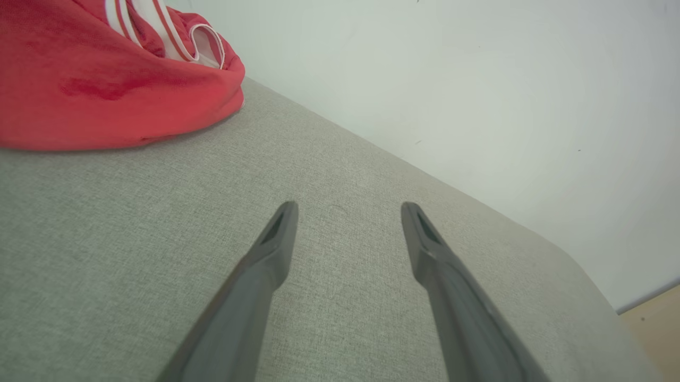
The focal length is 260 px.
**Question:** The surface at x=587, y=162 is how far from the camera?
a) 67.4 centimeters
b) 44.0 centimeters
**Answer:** a)

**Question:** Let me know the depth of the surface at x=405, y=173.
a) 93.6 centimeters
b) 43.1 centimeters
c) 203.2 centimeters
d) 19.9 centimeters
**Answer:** b)

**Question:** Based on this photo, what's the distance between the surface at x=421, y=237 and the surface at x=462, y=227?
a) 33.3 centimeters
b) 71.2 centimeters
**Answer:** a)

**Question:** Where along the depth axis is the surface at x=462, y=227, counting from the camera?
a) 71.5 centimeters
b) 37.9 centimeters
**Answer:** b)

